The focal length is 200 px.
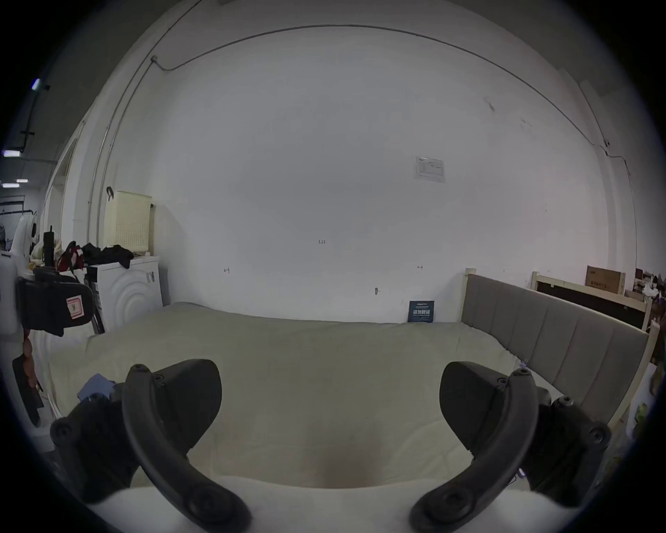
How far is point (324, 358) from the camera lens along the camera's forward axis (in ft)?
2.365

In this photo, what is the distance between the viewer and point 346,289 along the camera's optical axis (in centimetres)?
116.7

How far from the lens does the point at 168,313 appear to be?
91.6 centimetres

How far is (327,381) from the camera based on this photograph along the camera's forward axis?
22.74 inches

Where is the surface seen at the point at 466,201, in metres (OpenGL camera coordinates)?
(0.888, 0.439, -1.076)

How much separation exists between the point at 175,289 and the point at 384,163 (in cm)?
177.3

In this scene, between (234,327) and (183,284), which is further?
(183,284)

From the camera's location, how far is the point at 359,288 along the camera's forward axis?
45.83 inches

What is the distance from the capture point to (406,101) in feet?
3.331

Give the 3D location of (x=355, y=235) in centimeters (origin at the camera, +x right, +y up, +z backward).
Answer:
(12.9, 18.2, -113.6)

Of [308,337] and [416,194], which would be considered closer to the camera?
[308,337]

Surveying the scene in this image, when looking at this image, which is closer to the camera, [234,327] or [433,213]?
[234,327]

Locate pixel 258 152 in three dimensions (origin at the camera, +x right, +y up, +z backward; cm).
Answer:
(-49.3, 75.4, -110.5)

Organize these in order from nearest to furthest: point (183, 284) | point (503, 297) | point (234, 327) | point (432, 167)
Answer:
1. point (503, 297)
2. point (234, 327)
3. point (432, 167)
4. point (183, 284)

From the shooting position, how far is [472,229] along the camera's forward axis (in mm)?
1093

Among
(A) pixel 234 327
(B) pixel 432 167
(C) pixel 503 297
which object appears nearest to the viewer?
(C) pixel 503 297

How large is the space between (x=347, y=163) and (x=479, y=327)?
121.1 centimetres

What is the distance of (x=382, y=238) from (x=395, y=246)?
0.312 feet

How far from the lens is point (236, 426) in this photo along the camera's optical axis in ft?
1.127

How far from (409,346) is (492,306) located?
48.5 cm

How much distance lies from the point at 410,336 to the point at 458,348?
25.5 cm

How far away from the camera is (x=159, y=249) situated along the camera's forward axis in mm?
1204

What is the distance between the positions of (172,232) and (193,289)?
0.483 meters
